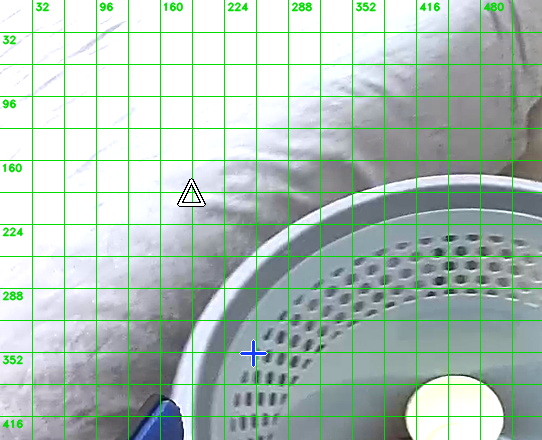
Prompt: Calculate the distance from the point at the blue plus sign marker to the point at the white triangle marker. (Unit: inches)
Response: 4.5 inches.

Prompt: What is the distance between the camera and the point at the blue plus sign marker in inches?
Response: 11.1 inches.

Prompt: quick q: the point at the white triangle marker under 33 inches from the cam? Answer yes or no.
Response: Yes.

